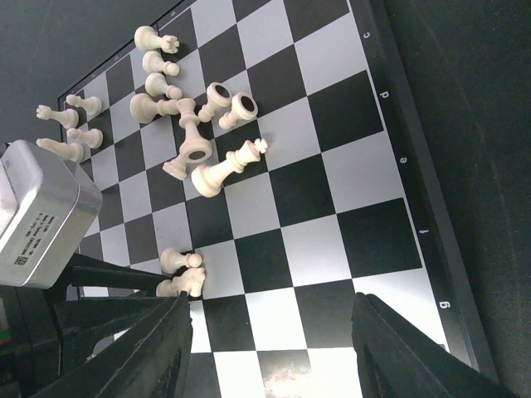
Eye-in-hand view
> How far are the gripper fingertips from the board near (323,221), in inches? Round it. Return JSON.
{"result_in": 3}
